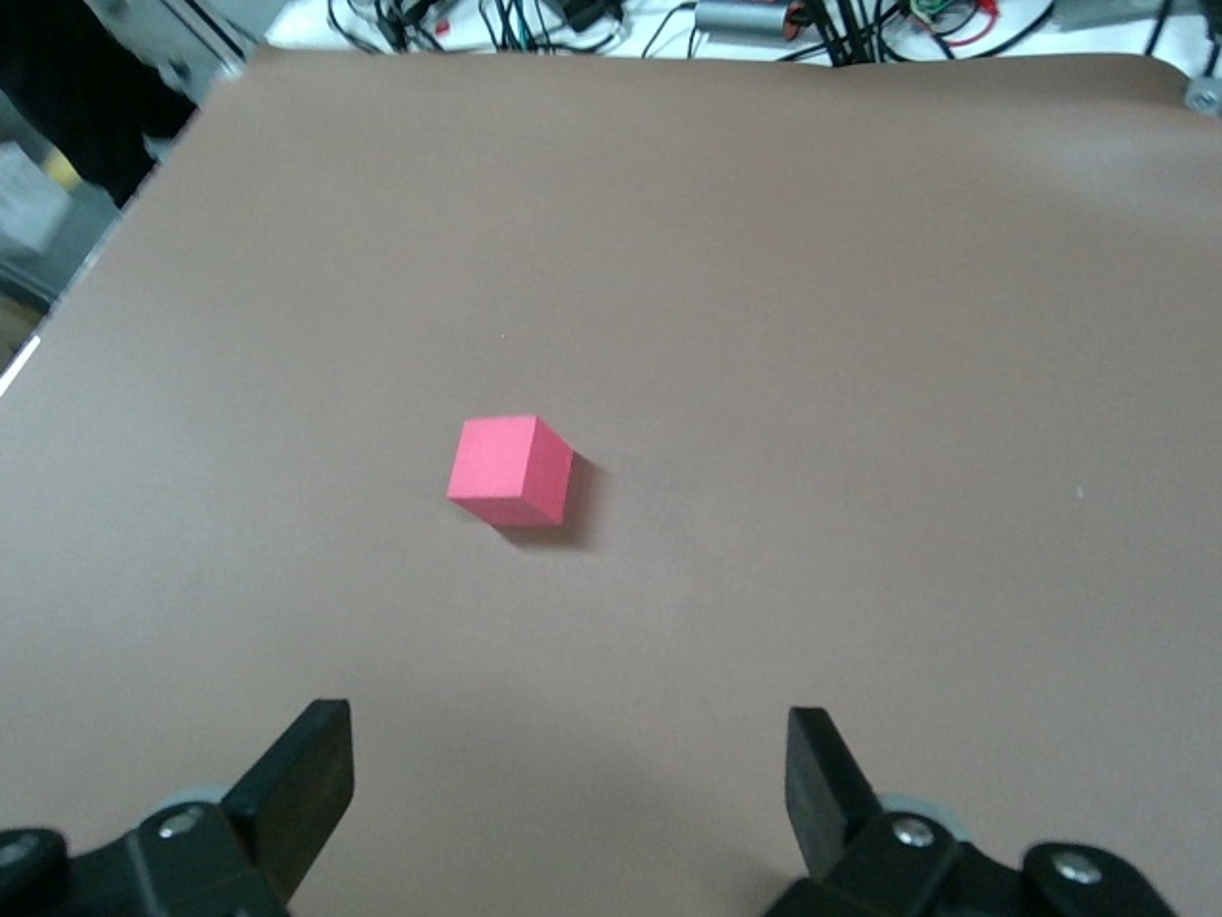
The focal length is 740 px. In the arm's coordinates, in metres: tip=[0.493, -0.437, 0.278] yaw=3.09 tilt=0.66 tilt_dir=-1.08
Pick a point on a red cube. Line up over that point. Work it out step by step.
Red cube: pixel (512, 472)
Where the gripper would land: (794, 795)
Gap right in the image ≈ -0.150 m
Gap up in the image ≈ 0.197 m
Image right, in the arm's axes = (cos(yaw), sin(yaw)) = (cos(3.09), sin(3.09)) = (-0.999, 0.052)
Image up, in the arm's axes = (-sin(yaw), cos(yaw)) = (-0.052, -0.999)
Move = gap right × image right + gap up × image up = -0.150 × (-0.999, 0.052) + 0.197 × (-0.052, -0.999) = (0.140, -0.205) m
Goal = tip + move = (0.493, -0.437) + (0.140, -0.205) = (0.633, -0.642) m
Length of the move = √(0.140² + (-0.205)²) = 0.248 m
Lined up to begin with (within 0.02 m)? 0.248 ≥ 0.02, so no
